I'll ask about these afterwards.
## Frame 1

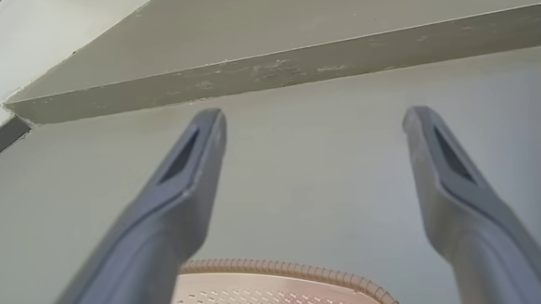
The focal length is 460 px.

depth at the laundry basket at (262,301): 45.1 cm.
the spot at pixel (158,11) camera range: 89.4 cm.
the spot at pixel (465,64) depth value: 58.9 cm.
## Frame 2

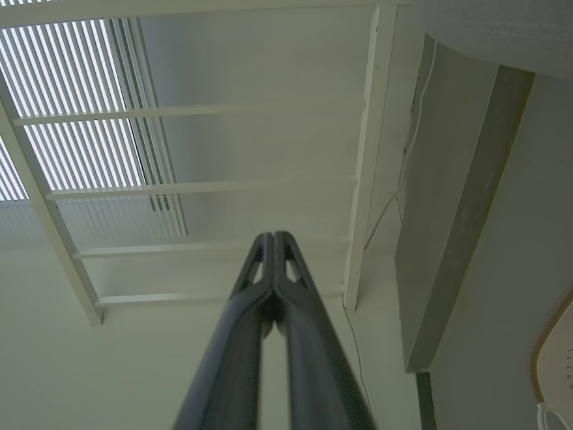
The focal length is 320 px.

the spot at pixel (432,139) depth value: 81.1 cm.
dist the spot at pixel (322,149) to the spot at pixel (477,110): 45.8 cm.
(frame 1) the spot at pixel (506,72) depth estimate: 55.4 cm.
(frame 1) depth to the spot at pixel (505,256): 7.0 cm.
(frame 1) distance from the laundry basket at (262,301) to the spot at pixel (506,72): 40.3 cm.
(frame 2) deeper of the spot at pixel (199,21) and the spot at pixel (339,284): The spot at pixel (339,284).
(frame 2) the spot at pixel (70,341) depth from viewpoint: 99.4 cm.
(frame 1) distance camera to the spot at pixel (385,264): 49.5 cm.
